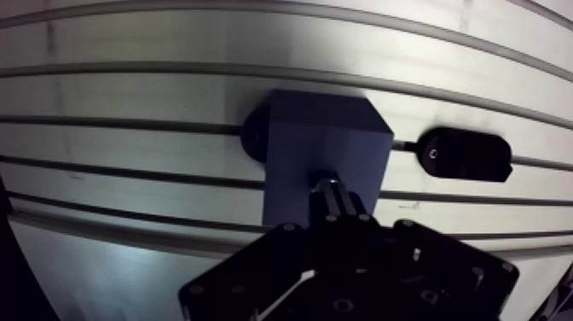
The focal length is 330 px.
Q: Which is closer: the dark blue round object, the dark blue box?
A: dark blue box
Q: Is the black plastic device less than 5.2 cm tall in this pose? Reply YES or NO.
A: YES.
